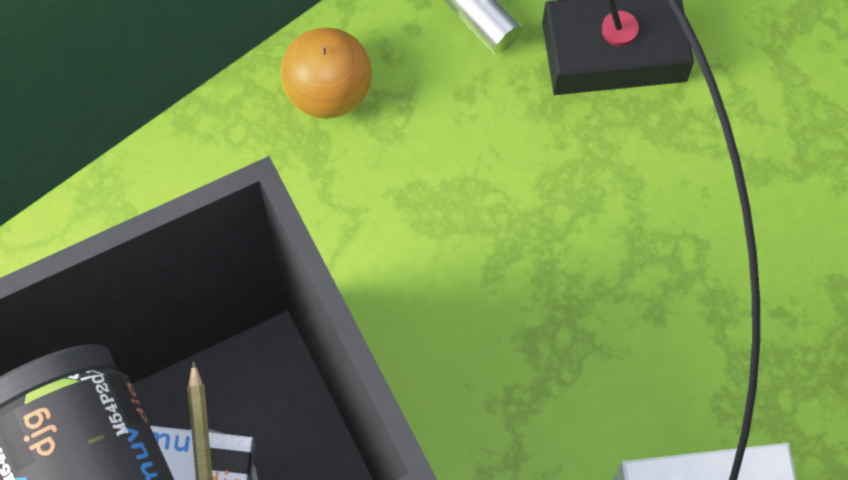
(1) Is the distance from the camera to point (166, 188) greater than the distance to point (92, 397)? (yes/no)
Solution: yes
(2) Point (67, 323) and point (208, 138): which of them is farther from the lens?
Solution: point (208, 138)
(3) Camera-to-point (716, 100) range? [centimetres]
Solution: 85.0 centimetres
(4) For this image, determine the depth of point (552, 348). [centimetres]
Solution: 107.2 centimetres
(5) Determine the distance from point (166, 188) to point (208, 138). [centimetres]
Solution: 4.6 centimetres
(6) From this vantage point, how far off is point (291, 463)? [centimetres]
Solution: 104.0 centimetres
